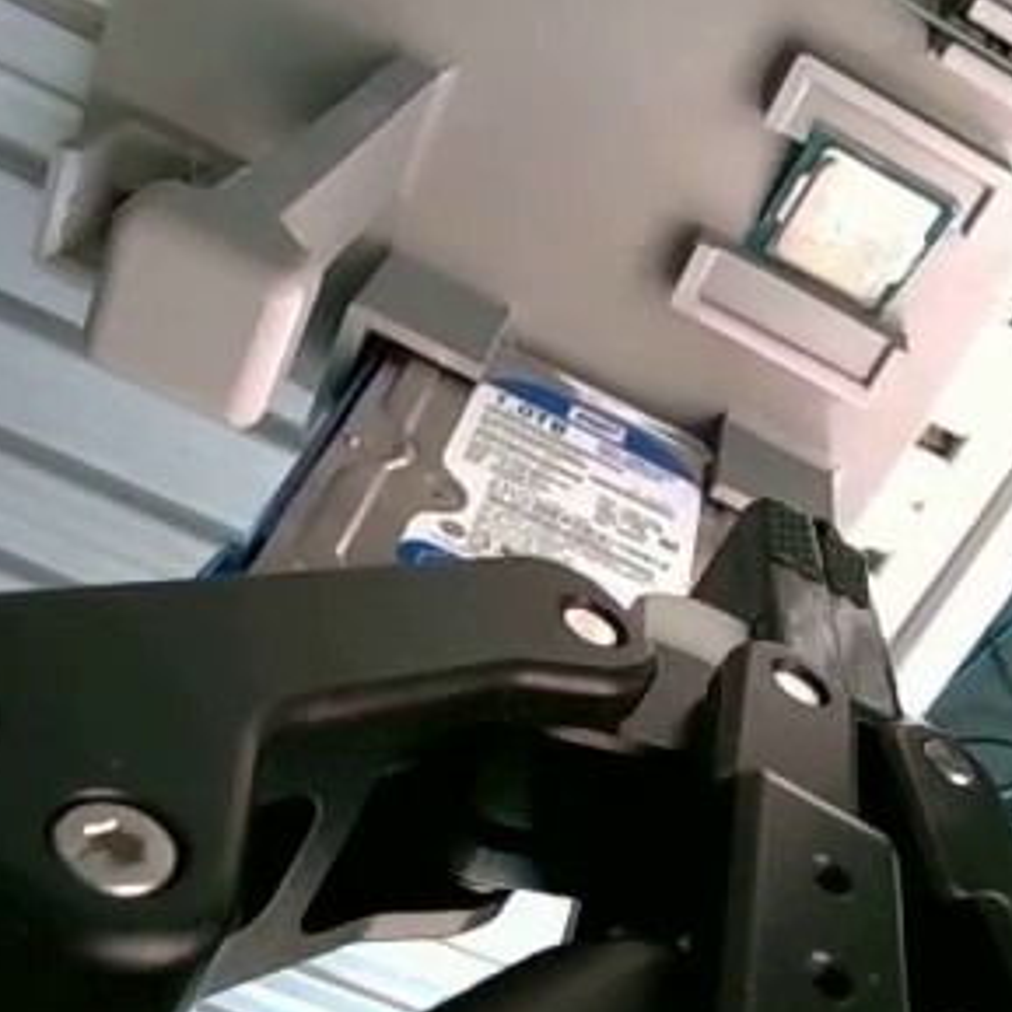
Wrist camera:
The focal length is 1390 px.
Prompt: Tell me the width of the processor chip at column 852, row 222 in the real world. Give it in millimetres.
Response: ~37 mm

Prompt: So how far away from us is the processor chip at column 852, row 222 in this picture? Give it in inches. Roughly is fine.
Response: ~13 in

